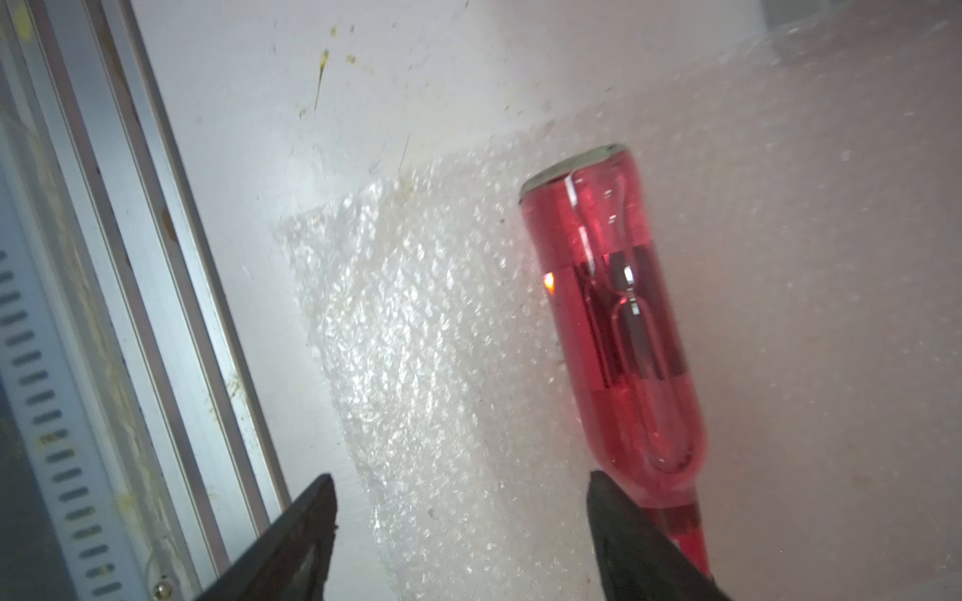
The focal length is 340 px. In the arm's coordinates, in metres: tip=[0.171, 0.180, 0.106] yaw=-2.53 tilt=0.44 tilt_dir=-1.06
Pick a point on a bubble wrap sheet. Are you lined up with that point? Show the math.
Bubble wrap sheet: at (796, 146)
Spot straight below the gripper: (462, 389)
Gap right in the picture ~ 0.191 m
Gap up in the picture ~ 0.130 m
Picture right, in the arm's axes = (cos(yaw), sin(yaw)) = (cos(-2.53), sin(-2.53)) = (-0.819, -0.574)
Picture up, in the arm's axes = (-sin(yaw), cos(yaw)) = (0.574, -0.819)
Move = gap right * picture right + gap up * picture up = 0.191 * (-0.819, -0.574) + 0.130 * (0.574, -0.819) = (-0.082, -0.216) m
Goal = tip + move = (0.171, 0.180) + (-0.082, -0.216) = (0.089, -0.036) m
Distance to move = sqrt((-0.082)**2 + (-0.216)**2) = 0.231 m
Lined up (within 0.02 m)? 0.231 >= 0.02, so no
